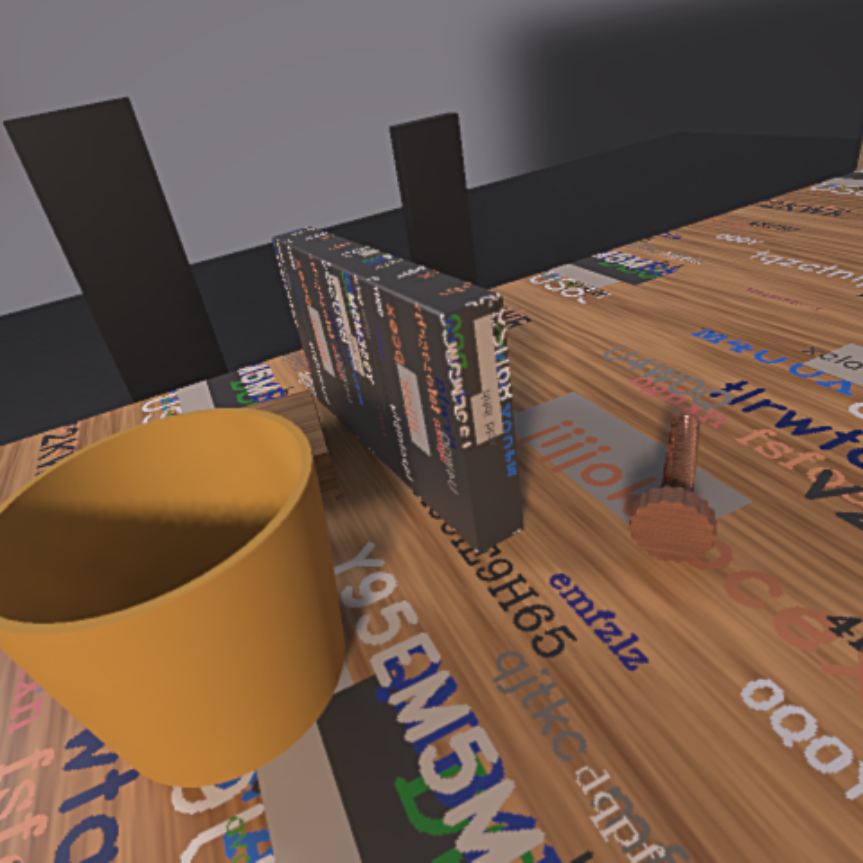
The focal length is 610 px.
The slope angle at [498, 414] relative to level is 90 deg.
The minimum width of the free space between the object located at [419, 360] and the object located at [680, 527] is 4.1 centimetres.
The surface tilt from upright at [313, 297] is 0 deg.
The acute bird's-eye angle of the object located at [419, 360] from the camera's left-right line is 59 deg.
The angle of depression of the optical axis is 32 deg.
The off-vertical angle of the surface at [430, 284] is 90 deg.
